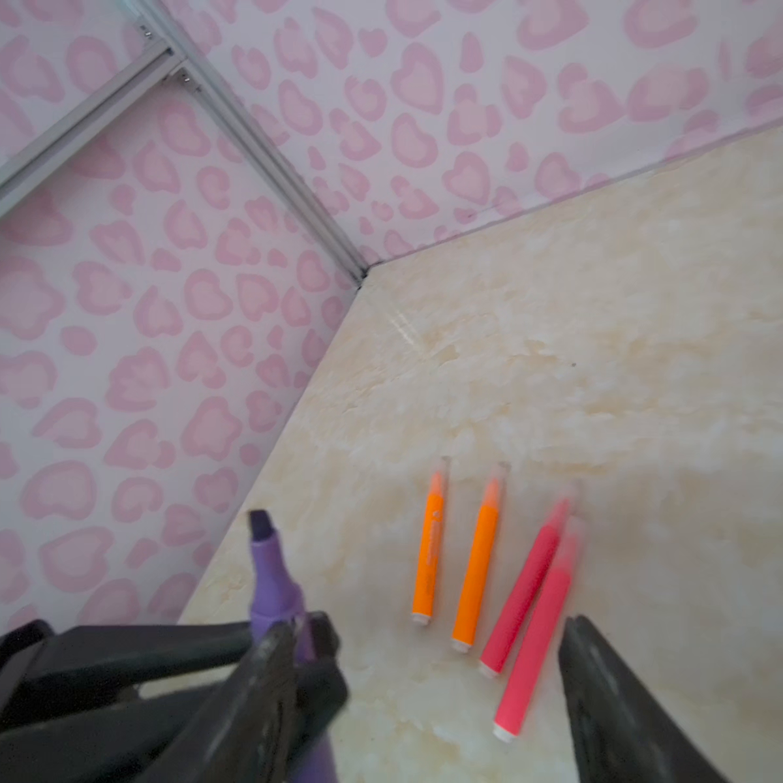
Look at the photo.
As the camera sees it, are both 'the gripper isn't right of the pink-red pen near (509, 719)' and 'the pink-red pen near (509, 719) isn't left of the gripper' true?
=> yes
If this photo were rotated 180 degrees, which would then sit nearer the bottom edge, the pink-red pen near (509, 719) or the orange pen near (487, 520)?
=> the orange pen
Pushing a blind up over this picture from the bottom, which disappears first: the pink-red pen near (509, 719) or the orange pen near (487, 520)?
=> the pink-red pen
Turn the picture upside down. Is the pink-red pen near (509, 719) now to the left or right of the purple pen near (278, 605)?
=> left
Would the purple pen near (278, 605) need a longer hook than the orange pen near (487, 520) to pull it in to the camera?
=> no
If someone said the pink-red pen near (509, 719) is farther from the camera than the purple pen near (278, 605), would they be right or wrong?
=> right
